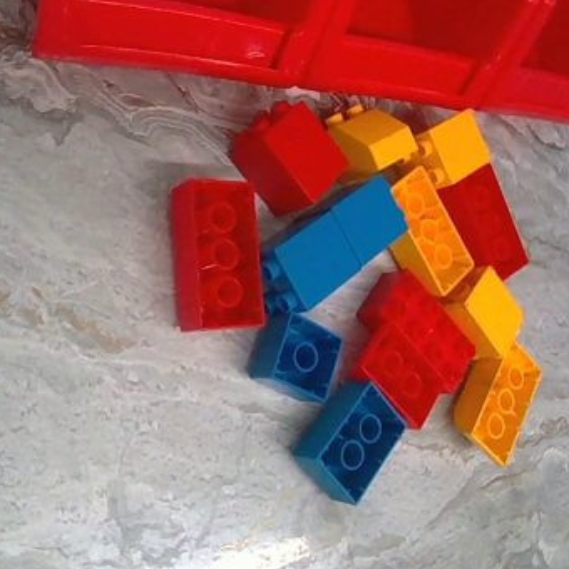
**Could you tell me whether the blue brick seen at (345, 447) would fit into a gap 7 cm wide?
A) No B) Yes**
B

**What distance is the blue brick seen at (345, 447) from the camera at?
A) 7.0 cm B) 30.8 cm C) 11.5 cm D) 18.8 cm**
B

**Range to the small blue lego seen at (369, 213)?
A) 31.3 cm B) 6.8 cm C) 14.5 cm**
A

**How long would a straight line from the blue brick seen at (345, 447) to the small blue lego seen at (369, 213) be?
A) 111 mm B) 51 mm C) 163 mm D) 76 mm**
A

